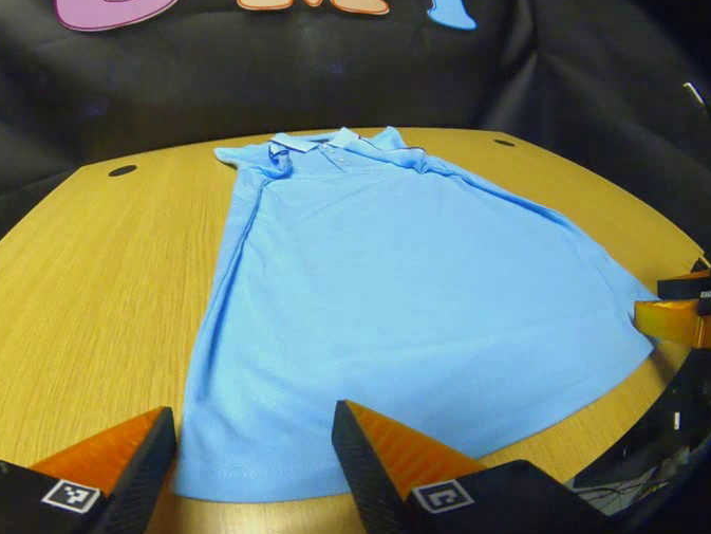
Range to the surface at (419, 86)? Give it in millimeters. Approximately 673 millimeters.
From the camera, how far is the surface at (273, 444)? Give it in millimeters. Looks like 135 millimeters.
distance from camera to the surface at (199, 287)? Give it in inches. It's 8.6 inches away.
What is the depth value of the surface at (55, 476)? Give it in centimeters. The camera is 5.3 centimeters from the surface at (55, 476).
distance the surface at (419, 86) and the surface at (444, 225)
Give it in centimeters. Approximately 55.6 centimeters.
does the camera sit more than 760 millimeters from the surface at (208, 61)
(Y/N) N
